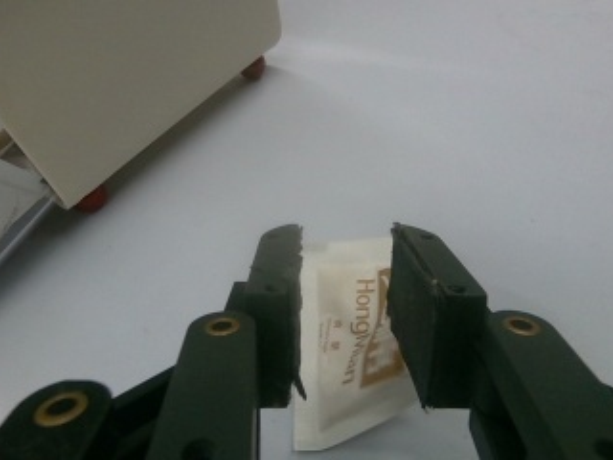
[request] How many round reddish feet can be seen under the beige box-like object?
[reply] Two
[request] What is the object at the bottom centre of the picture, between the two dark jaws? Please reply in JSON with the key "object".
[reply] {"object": "white paper sachet with brown printing"}
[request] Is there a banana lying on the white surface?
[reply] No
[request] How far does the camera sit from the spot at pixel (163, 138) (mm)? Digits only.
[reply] 224
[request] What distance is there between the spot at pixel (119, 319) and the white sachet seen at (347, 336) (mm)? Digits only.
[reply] 89
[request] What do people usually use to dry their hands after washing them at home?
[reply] A towel
